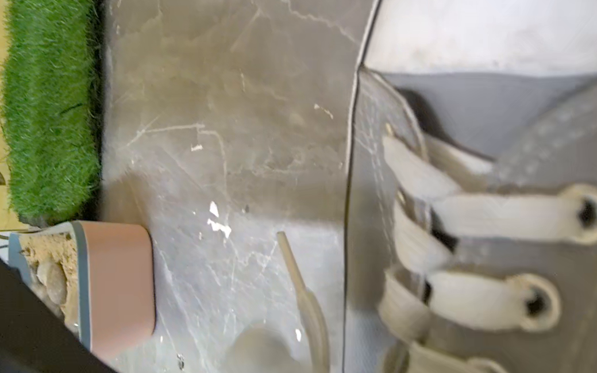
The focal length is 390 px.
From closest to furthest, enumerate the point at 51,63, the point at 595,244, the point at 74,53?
the point at 595,244, the point at 74,53, the point at 51,63

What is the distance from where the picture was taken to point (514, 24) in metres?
0.071

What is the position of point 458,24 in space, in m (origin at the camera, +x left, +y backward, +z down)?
(-0.034, -0.079, -0.032)

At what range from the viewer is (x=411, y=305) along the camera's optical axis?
0.268 ft

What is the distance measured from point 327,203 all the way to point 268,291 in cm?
5.7

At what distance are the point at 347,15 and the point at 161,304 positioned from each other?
0.221 metres

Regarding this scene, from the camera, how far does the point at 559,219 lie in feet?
0.212

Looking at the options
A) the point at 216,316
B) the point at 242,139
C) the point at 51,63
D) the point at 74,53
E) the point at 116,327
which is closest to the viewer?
the point at 242,139

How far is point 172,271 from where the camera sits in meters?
0.267

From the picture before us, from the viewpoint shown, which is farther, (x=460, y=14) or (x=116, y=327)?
(x=116, y=327)

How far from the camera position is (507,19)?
0.236ft

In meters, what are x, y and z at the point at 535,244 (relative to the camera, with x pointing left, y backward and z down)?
(-0.042, -0.067, 0.009)

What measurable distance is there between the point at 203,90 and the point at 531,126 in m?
0.197

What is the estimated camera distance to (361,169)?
0.117 metres

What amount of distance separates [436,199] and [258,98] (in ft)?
0.433

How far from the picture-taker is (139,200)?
303 millimetres

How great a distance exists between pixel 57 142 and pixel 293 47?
13.11 inches

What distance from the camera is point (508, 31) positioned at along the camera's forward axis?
0.072 m

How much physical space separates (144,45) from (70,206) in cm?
17.6

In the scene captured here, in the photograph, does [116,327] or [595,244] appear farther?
[116,327]

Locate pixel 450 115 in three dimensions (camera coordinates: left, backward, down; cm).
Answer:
(-3.3, -8.2, -1.4)

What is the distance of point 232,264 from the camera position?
0.706 feet

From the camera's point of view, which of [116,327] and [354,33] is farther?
[116,327]
